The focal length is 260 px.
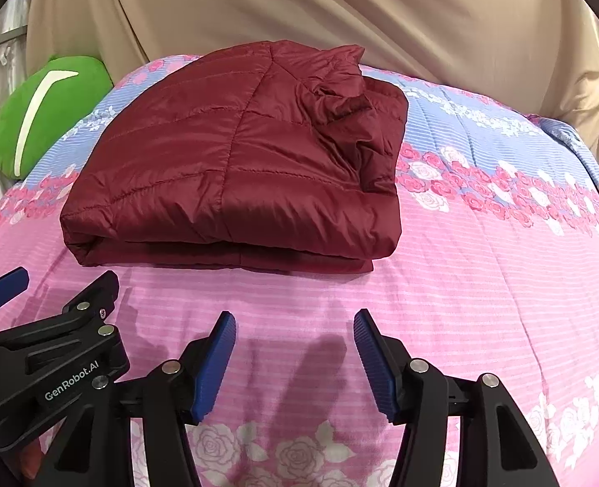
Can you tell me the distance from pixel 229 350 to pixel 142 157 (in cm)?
13.4

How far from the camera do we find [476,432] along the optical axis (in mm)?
47

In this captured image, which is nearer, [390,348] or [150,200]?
[390,348]

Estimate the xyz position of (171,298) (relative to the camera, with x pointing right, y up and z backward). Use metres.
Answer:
(-0.083, -0.035, -0.151)

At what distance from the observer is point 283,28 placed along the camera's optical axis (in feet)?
1.173

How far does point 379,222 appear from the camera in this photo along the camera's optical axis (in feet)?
0.411

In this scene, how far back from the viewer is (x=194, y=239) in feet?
0.468

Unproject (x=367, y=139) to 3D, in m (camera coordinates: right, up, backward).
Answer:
(0.041, 0.063, -0.145)

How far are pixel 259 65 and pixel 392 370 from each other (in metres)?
0.253

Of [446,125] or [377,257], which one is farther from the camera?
[446,125]

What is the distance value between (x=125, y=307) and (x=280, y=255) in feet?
0.374

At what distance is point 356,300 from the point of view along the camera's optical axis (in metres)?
0.150

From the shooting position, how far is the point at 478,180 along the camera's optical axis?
230 mm

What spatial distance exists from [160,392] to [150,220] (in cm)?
10.5

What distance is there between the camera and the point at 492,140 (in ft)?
0.944

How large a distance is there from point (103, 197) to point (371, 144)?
176mm

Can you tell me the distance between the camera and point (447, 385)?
0.062 m

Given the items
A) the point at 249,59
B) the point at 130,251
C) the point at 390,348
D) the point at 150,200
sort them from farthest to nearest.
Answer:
the point at 249,59 → the point at 130,251 → the point at 150,200 → the point at 390,348

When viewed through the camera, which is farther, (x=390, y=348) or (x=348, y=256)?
(x=348, y=256)

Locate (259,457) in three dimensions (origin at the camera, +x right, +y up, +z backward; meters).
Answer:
(-0.019, -0.102, -0.092)

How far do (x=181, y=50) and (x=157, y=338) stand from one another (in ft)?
1.783

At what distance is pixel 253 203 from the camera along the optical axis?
0.129 meters

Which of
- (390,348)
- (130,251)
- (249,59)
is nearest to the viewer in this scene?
(390,348)
